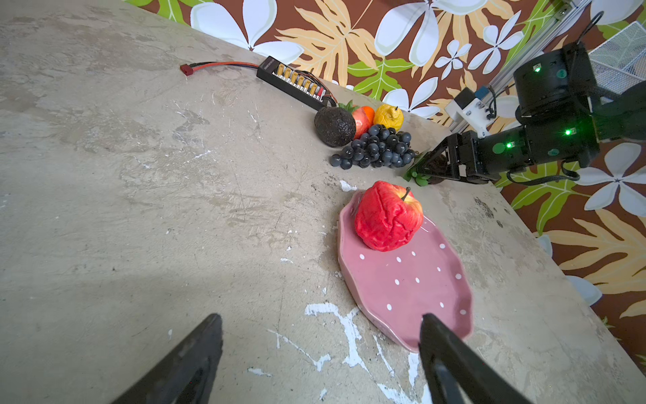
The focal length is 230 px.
Question: Is it correct to say that the red apple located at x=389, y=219 sits nearer to the camera than the dark fruit located at x=335, y=124?
Answer: yes

Question: Moving straight from the camera at a steady speed, which of the red apple or the dark fruit located at x=335, y=124 would be reached sooner?
Answer: the red apple

Question: After a vertical cut through the gripper's center, which piece, right or left, should I keep to get rid of the red apple?
Answer: left

